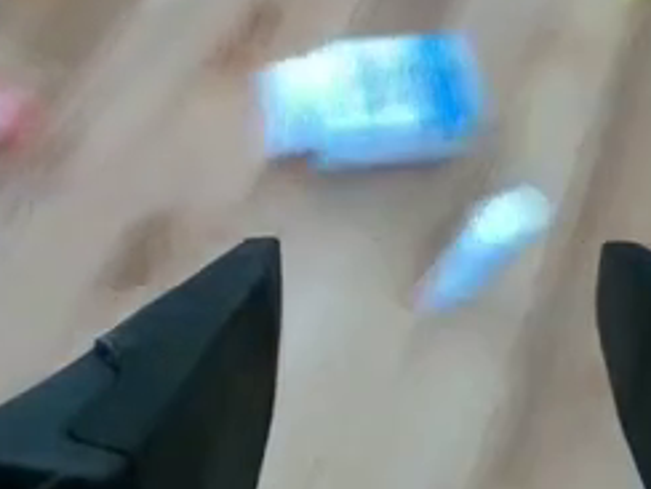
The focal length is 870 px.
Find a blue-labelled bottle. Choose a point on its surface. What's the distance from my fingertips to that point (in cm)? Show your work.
Where the fingertips would meet: pixel (456, 284), depth ≈ 11.0 cm
Blue-labelled bottle: pixel (372, 102), depth ≈ 36.0 cm
Ahead = object depth - fingertip depth = 36.0 - 11.0 = 25.0 cm
Right of the fingertips ≈ -1.2 cm
Down from the fingertips ≈ -3.2 cm
Straight-line distance = sqrt(ahead^2 + right^2 + down^2) = sqrt(25.0^2 + (-1.2)^2 + (-3.2)^2) = 25.2 cm
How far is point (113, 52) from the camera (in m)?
0.388
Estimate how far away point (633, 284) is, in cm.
9.3
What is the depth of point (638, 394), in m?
0.093
